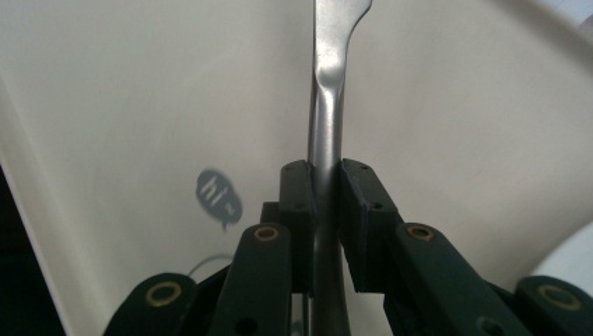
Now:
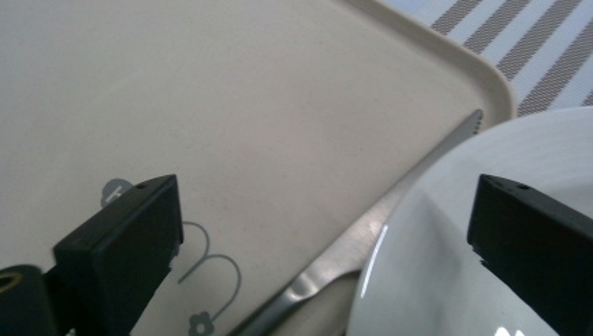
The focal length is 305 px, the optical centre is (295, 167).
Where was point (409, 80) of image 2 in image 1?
[544, 95]
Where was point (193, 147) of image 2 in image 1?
[291, 146]
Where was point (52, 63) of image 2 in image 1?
[144, 32]
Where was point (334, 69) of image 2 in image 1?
[454, 71]
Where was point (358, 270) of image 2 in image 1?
hidden
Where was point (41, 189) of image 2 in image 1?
[138, 169]
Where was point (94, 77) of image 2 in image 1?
[187, 53]
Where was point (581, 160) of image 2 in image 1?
out of view
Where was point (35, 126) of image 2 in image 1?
[130, 101]
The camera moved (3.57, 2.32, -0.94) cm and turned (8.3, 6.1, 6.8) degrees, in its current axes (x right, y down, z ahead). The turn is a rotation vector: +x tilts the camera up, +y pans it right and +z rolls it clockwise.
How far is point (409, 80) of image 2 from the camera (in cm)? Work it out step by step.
Match in image 1: (544, 95)
Lens distortion: small
Without the rotation = (544, 95) rotated by (-8.3, -6.1, -6.8) degrees = (482, 120)
Parallax in x = 482 - 409 = 73 px
Pixels from centre = 482 - 295 = 187 px
Depth = (focal length * move right - pixels from centre * move ahead) / parallax = (305 * 3.57 - 187 * (-0.94)) / 73 = (1088.85 - (-175.78)) / 73 = 1264.63 / 73 = 17.3 cm
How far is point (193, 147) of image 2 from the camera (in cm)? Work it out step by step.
Match in image 1: (291, 146)
Lens distortion: small
Without the rotation = (291, 146) rotated by (-8.3, -6.1, -6.8) degrees = (259, 193)
Parallax in x = 259 - 193 = 66 px
Pixels from centre = 259 - 295 = -36 px
Depth = (focal length * move right - pixels from centre * move ahead) / parallax = (305 * 3.57 - (-36) * (-0.94)) / 66 = (1088.85 - 33.84) / 66 = 1055.01 / 66 = 16.0 cm
